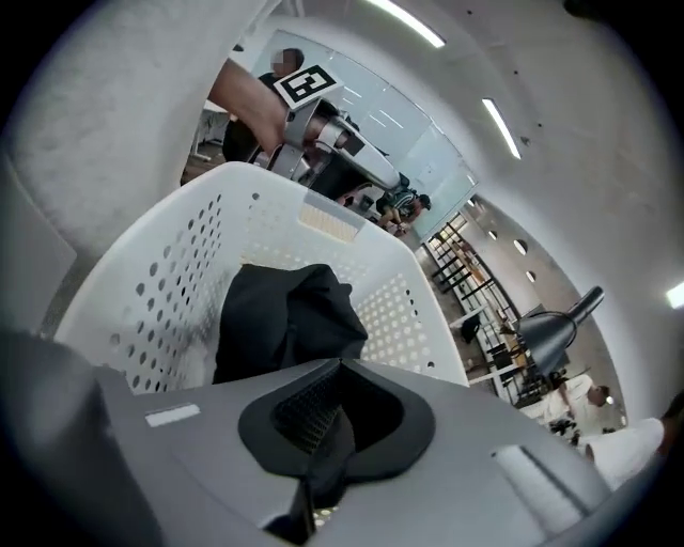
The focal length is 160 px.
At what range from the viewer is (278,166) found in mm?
182

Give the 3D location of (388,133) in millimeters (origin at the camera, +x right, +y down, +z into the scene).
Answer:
(874, -2671, 2401)

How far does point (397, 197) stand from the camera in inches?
94.34

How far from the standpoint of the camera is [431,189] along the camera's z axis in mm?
3229

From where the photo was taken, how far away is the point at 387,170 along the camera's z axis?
0.175 m

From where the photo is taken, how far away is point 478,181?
2.927 metres

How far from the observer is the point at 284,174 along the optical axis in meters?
0.188

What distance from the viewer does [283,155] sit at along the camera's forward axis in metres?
0.176

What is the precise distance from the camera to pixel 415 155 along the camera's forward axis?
2686mm

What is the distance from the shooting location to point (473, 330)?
85.54 inches
